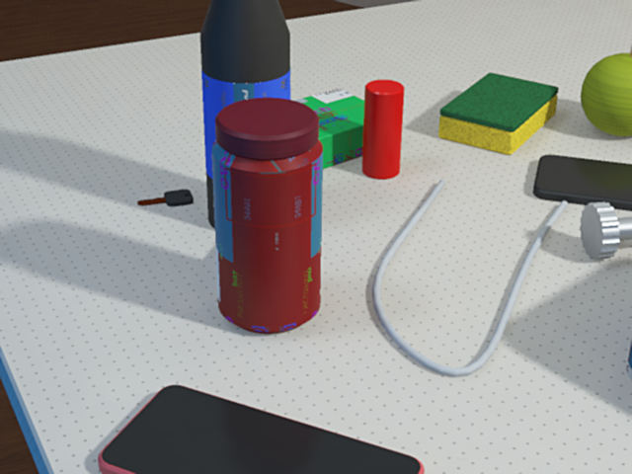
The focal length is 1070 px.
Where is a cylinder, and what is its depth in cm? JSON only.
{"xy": [382, 128], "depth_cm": 81.1}
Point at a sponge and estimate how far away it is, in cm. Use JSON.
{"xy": [498, 113], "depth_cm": 88.3}
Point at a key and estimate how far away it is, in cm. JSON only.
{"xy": [171, 198], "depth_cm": 79.5}
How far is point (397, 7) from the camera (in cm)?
121.6
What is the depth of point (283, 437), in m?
0.554
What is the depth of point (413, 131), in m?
0.914
